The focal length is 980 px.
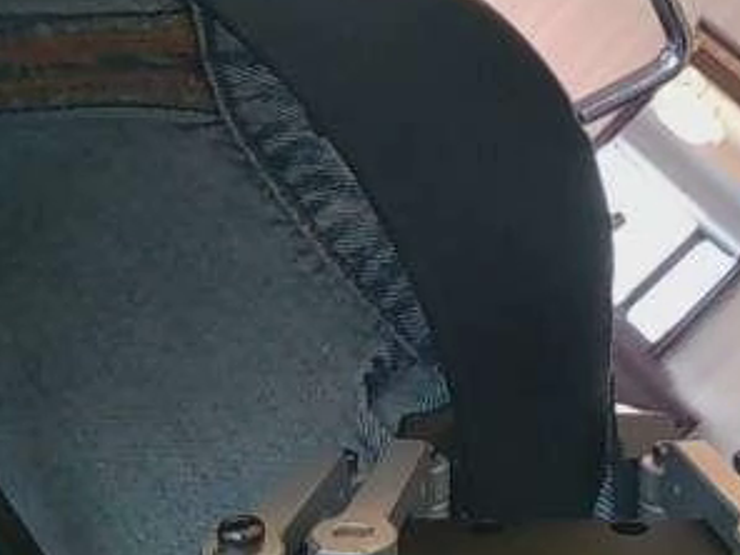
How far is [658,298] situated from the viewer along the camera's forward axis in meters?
3.17

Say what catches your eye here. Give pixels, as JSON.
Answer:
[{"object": "hanger", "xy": [426, 178]}]

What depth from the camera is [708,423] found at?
2.99m

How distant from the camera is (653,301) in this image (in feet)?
10.40

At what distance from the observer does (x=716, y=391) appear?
3.10 meters
